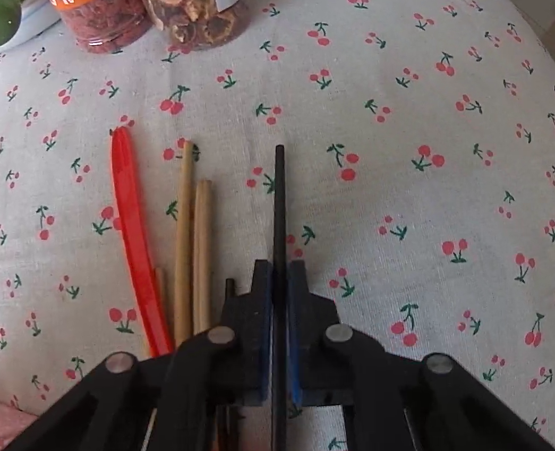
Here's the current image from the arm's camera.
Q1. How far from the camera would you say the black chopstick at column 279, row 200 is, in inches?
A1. 5.2

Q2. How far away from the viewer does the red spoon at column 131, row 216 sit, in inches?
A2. 5.2

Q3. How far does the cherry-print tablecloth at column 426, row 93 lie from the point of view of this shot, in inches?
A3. 5.8

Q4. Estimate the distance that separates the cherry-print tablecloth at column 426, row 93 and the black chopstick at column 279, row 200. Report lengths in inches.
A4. 3.8

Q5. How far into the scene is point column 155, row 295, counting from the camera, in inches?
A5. 4.9

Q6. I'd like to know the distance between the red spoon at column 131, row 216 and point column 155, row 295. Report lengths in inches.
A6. 1.4

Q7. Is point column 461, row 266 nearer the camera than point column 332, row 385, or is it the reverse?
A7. point column 332, row 385

